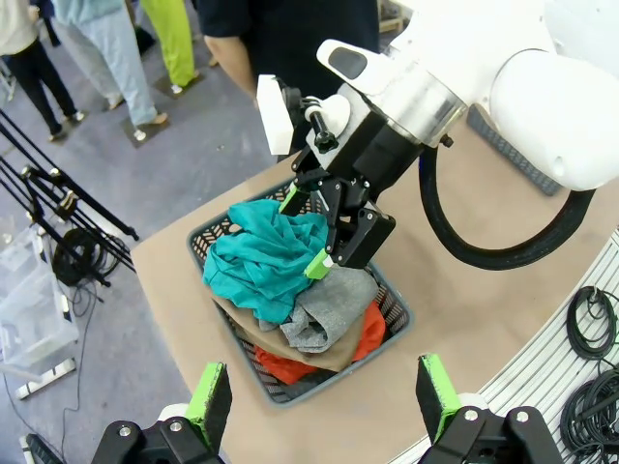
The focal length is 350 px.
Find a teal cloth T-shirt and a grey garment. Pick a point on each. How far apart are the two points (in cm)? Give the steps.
Teal cloth T-shirt: at (254, 266), depth ≈ 39.9 cm
Grey garment: at (325, 309), depth ≈ 41.5 cm
Gap in the image plane ≈ 9.8 cm
Depth gap = 41.5 − 39.9 = 1.6 cm
Total distance = √(gap in the image plane² + depth gap²) = √(9.8² + 1.6²) = 9.9 cm
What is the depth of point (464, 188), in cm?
66.4
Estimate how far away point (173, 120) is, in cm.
209.1
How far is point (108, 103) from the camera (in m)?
2.296
